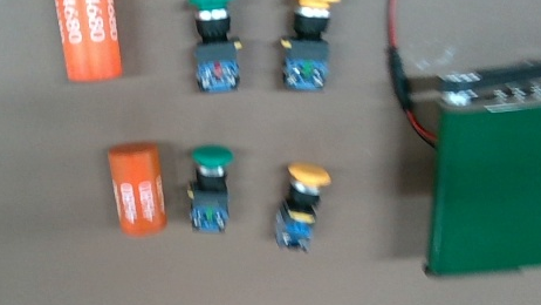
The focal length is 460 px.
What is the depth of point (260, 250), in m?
0.48
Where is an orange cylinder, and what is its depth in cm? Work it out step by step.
Position in the image: (86, 8)
Opposite edges: (60, 29), (115, 22)
Apparent size = √((115 - 60)² + (29 - 22)²) = 55 px
Physical size ≈ 4.3 cm
Distance from the camera = focal length × physical size / apparent size = 460 × 4.3 / 55 = 36.0 cm
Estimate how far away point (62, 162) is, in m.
0.44
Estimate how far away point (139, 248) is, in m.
0.48
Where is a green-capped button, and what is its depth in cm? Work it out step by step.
Position in the image: (207, 155)
Opposite edges: (192, 156), (232, 156)
Apparent size = 232 - 192 = 40 px
Physical size ≈ 3.6 cm
Distance from the camera = focal length × physical size / apparent size = 460 × 3.6 / 40 = 41.4 cm
